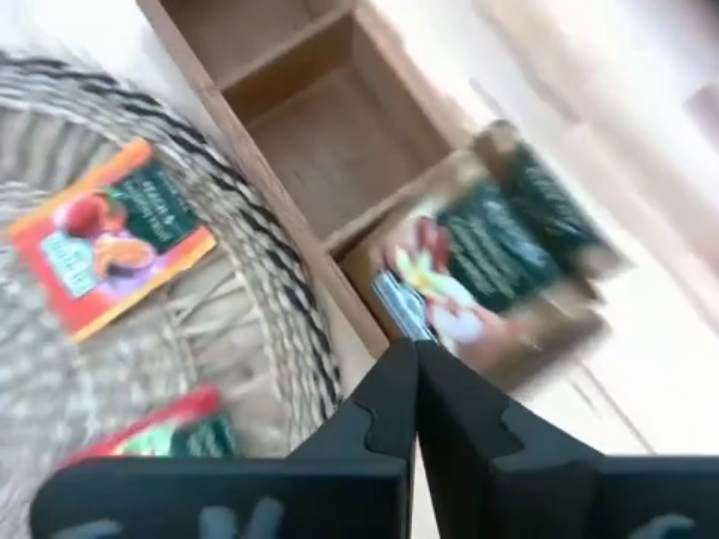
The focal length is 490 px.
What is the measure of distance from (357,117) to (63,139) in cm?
14.2

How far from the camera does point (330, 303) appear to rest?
0.739 feet

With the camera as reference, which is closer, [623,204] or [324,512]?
[324,512]

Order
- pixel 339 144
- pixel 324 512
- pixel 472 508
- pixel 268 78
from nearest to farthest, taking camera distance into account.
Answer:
1. pixel 324 512
2. pixel 472 508
3. pixel 268 78
4. pixel 339 144

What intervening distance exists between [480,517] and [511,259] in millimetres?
107

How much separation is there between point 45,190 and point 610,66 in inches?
11.27

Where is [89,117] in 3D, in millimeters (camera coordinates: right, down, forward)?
(-131, -74, 236)

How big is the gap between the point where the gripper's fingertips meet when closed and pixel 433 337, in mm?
71

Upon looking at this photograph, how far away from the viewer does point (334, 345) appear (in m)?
0.223

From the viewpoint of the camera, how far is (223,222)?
22.8 cm

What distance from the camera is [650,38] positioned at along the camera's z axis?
0.249 metres

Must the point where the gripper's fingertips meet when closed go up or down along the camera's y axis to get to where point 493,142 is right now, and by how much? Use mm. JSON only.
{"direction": "up", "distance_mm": 63}

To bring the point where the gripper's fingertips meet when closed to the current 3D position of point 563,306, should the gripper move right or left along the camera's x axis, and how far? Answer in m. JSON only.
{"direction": "right", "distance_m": 0.054}

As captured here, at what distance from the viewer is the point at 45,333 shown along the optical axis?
0.221m

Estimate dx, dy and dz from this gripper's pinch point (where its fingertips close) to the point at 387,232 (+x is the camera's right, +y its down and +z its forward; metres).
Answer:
(-0.002, -0.033, 0.076)

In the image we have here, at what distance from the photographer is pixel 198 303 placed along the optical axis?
223mm

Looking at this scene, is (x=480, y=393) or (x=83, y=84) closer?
(x=480, y=393)

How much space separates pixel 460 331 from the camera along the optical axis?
171 mm

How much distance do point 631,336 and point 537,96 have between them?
12.7 cm

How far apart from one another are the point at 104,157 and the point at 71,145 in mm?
18

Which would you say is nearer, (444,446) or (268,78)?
(444,446)

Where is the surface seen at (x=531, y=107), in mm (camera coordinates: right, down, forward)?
(87, -82, 244)

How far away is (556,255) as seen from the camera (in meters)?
0.157

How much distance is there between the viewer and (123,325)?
221 millimetres

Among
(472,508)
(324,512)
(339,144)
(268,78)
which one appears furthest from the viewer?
(339,144)

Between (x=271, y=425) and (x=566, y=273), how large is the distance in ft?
0.454

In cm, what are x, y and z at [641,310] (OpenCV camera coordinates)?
(13.5, 2.0, 22.9)
